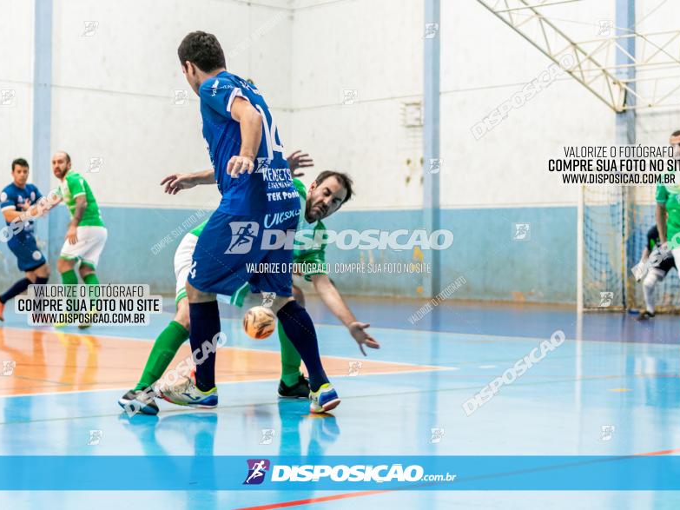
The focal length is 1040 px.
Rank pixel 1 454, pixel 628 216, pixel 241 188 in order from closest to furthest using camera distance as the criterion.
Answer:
pixel 1 454
pixel 241 188
pixel 628 216

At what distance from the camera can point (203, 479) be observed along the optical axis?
4.27m

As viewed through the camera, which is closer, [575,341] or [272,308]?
[272,308]

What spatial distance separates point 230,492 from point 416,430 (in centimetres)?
179

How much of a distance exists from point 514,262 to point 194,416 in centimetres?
1562

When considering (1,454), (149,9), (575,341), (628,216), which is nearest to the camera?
(1,454)

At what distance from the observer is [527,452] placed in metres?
4.98

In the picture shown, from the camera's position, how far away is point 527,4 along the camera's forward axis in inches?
739

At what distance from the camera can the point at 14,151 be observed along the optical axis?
816 inches

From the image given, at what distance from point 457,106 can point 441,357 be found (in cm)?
1284

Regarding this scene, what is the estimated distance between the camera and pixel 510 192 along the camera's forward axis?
831 inches

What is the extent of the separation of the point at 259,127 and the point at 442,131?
17125 mm

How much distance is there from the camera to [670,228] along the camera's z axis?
10.7m

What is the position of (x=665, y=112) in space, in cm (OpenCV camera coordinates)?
(576, -252, 1829)

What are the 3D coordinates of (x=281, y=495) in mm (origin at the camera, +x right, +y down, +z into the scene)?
(-223, 920, 3971)

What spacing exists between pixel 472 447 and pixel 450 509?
4.36ft

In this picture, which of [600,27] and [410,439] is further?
[600,27]

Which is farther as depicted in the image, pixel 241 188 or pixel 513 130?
pixel 513 130

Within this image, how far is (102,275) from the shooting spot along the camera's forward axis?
22030 millimetres

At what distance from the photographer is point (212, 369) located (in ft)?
20.6

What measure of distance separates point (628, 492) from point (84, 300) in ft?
35.3

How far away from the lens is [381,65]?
23.5 meters

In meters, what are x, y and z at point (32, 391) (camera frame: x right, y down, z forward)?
(-2.09, 0.93, 7.08)
